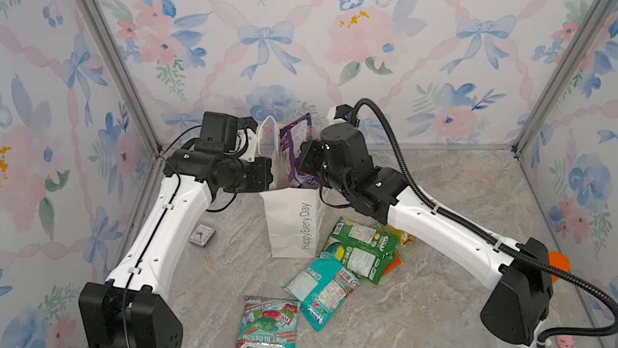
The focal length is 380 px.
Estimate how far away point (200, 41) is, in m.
0.994
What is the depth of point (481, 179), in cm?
115.6
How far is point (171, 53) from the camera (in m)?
1.017
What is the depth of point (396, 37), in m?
0.987
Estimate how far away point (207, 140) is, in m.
0.629
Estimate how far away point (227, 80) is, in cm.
107.4
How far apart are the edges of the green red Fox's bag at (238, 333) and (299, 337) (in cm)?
13.4
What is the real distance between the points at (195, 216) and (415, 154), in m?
0.852
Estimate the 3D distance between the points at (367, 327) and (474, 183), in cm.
55.5
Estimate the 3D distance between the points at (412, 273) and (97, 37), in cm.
97.1
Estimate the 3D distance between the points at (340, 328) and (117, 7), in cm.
92.4
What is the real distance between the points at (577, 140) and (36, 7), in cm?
130.1
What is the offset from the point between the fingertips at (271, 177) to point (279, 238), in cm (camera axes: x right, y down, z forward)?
1.2, 14.2, 7.2
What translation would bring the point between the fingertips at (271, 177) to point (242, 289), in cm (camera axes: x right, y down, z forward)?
-8.2, 27.1, 9.7
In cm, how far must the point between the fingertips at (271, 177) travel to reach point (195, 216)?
30.4
